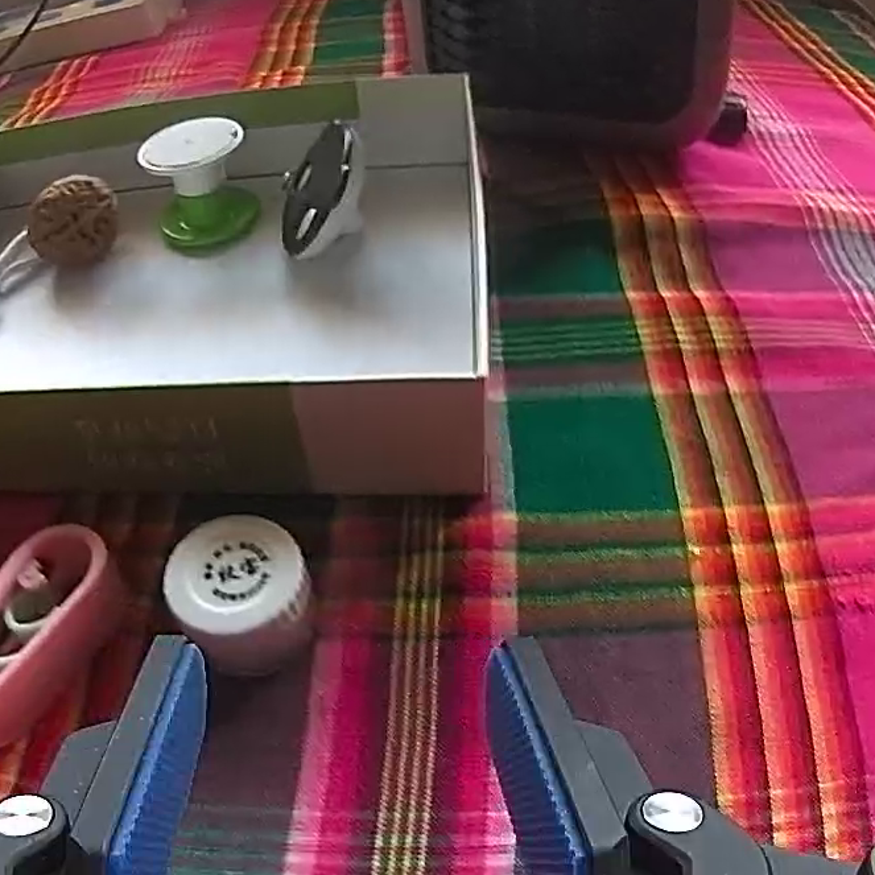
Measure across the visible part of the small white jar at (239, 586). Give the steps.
Physical size ≈ 3.1 cm
Opposite edges: (191, 529), (296, 653)
Size in pixels = √((296 − 191)² + (653 − 529)²) = 162 px
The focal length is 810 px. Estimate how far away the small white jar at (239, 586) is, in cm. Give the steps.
Distance = focal length × physical size ÷ size in pixels = 810 × 3.1 ÷ 162 = 15.5 cm
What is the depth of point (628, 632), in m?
0.147
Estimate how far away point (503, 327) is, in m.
0.210
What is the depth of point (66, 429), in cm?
17.0
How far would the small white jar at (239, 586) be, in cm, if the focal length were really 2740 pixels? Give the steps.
Distance = focal length × physical size ÷ size in pixels = 2740 × 3.1 ÷ 162 = 52.4 cm
